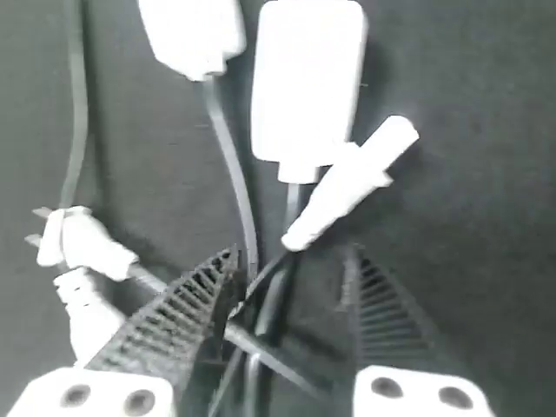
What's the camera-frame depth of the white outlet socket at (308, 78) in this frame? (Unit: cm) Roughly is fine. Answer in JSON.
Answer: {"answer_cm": 12}
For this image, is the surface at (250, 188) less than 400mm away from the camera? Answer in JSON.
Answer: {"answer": true}
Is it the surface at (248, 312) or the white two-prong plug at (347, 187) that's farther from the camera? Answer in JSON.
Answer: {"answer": "surface at (248, 312)"}
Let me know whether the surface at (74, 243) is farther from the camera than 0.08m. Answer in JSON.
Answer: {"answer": true}
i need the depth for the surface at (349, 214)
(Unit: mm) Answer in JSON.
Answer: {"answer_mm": 140}
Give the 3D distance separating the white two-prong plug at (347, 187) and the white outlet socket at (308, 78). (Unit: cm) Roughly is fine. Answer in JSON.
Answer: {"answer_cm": 4}
